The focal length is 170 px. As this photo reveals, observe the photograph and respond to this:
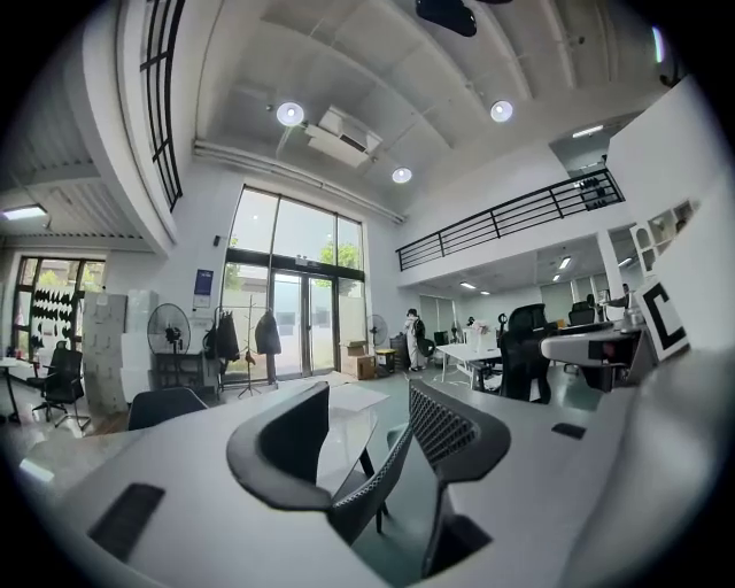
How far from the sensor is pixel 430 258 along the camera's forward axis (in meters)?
4.95

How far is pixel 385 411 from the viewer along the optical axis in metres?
2.05

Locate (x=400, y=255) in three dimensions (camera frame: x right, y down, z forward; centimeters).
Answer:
(115.0, -146.7, 583.6)

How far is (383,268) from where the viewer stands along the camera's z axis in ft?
17.48

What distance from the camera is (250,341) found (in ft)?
9.72

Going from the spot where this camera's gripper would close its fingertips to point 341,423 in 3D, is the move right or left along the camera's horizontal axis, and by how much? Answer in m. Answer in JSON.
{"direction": "left", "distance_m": 0.110}

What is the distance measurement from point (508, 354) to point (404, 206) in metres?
6.15

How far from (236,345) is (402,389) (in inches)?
116.45

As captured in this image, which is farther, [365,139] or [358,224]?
[358,224]

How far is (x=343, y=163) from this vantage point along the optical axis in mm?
4348

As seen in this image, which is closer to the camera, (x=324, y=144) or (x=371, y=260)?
(x=324, y=144)

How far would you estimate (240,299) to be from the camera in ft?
9.85

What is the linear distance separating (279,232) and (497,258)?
5151 mm

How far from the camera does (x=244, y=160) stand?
2.73m

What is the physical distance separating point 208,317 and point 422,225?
5980 mm

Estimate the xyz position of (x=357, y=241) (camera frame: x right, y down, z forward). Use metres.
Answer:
(-0.290, -1.768, 5.291)

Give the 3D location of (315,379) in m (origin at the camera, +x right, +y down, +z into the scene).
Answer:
(-1.118, 1.772, 3.468)

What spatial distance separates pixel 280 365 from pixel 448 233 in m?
5.42

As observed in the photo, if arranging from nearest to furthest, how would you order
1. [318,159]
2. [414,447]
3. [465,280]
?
1. [414,447]
2. [318,159]
3. [465,280]

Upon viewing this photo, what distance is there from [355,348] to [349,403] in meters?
1.67

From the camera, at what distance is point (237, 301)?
9.685ft

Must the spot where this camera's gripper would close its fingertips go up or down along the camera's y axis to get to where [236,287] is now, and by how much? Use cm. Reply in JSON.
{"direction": "up", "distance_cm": 25.7}

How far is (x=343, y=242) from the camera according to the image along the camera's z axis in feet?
16.14

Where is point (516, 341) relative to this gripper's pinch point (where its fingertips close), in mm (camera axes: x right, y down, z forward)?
(975, 236, 807)

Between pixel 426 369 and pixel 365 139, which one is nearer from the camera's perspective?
pixel 365 139

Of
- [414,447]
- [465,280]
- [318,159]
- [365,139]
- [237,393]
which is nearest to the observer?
[414,447]

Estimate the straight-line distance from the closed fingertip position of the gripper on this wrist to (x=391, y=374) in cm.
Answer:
414.5
